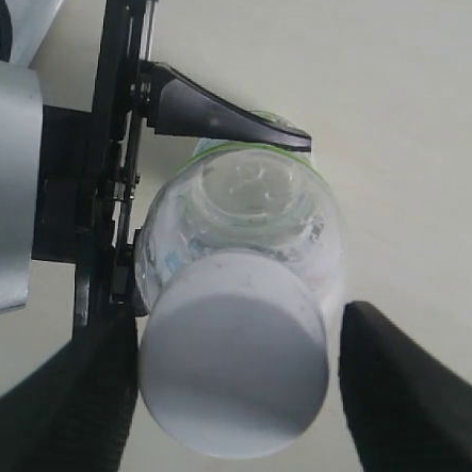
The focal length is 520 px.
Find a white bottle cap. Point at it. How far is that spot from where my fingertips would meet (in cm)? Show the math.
Where the fingertips would meet: pixel (242, 342), depth ~ 12.0 cm
White bottle cap: pixel (234, 360), depth ~ 10.5 cm
Forward = object depth - fingertip depth = 10.5 - 12.0 = -1.5 cm
Right of the fingertips ~ -0.2 cm
Down from the fingertips ~ -0.1 cm
Distance = sqrt(forward**2 + right**2 + down**2) = sqrt((-1.5)**2 + (-0.2)**2 + (-0.1)**2) = 1.5 cm
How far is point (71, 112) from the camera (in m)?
0.20
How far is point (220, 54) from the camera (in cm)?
33.7
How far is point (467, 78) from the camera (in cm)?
32.3
